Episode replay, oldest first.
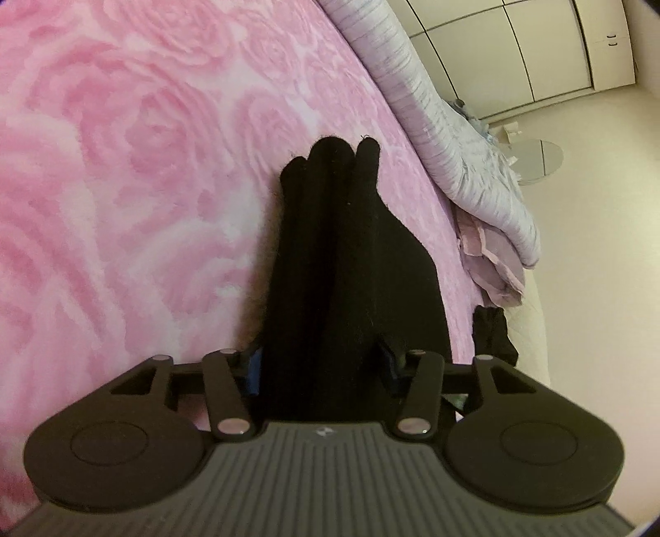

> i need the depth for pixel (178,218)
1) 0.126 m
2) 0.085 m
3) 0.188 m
1
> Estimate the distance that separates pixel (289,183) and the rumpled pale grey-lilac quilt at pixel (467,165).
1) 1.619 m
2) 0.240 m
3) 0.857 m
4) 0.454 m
3
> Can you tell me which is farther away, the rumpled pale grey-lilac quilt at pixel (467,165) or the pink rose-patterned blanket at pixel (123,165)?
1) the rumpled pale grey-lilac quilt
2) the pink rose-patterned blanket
1
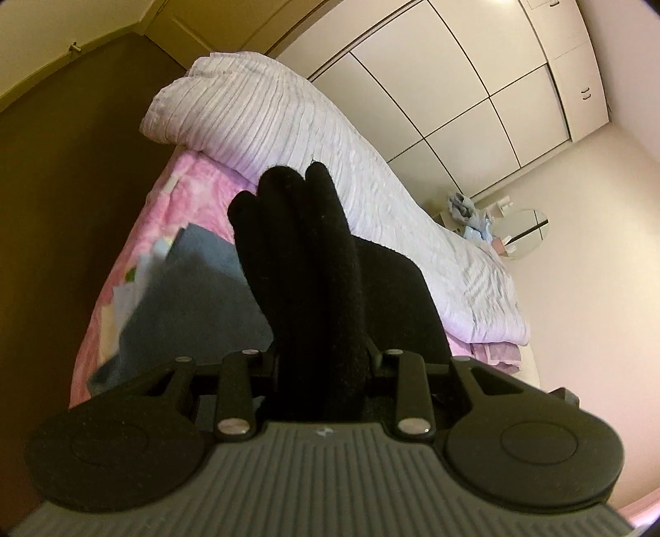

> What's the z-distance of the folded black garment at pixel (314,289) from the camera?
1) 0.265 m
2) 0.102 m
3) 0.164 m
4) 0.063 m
2
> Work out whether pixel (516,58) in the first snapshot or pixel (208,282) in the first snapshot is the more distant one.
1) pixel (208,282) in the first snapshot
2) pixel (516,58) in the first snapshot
2
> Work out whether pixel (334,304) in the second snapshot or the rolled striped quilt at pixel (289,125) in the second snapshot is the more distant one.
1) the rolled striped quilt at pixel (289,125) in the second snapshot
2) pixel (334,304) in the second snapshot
1
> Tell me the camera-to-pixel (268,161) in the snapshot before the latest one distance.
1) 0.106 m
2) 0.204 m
2
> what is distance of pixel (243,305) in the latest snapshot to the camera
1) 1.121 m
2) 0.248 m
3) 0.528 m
2
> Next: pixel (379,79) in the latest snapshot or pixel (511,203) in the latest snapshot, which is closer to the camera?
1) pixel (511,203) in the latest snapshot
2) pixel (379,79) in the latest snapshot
2
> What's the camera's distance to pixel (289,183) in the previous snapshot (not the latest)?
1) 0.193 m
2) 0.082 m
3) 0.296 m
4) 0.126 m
1
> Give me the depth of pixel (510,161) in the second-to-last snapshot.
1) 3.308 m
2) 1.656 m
2
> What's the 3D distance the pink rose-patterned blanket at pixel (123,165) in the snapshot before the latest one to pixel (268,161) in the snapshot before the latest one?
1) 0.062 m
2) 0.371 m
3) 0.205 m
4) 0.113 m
4
